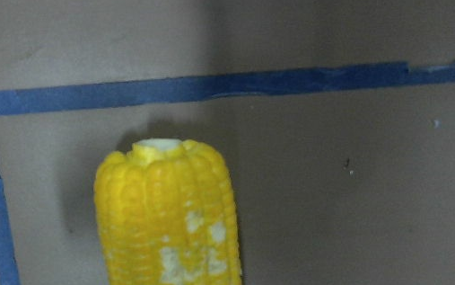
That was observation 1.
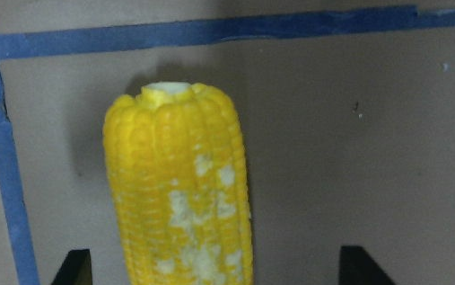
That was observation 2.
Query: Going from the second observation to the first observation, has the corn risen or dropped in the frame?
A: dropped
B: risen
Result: A
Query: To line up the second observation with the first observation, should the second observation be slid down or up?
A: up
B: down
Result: B
